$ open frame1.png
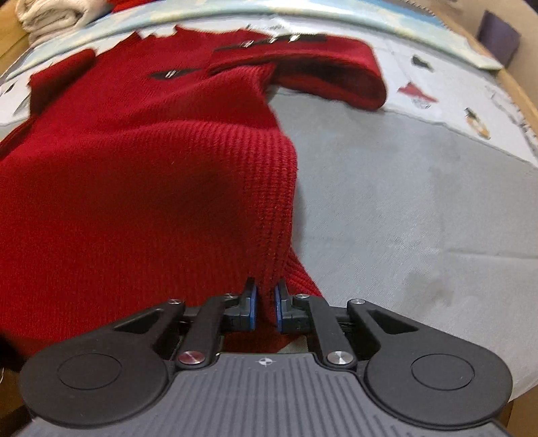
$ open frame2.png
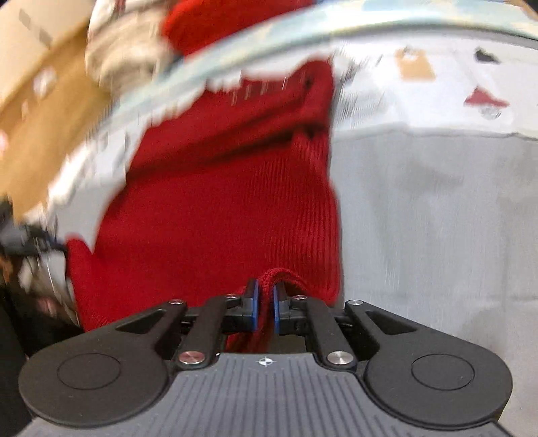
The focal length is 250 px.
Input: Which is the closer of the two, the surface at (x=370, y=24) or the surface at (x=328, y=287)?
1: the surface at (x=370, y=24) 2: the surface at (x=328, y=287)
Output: 2
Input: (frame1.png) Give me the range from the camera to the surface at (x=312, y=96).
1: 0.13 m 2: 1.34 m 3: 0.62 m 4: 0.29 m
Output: 4
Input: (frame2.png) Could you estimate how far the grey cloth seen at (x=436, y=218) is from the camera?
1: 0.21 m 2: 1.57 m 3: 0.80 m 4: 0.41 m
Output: 1
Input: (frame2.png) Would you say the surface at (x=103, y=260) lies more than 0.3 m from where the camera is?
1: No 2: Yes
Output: 2
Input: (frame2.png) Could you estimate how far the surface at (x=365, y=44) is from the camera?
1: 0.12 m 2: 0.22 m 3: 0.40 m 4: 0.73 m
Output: 3
